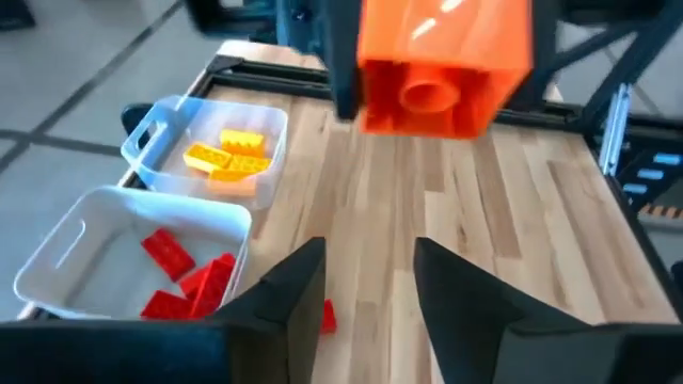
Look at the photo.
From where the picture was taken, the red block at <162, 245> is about 40.9 centimetres away.
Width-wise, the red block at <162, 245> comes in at 3.2 centimetres.
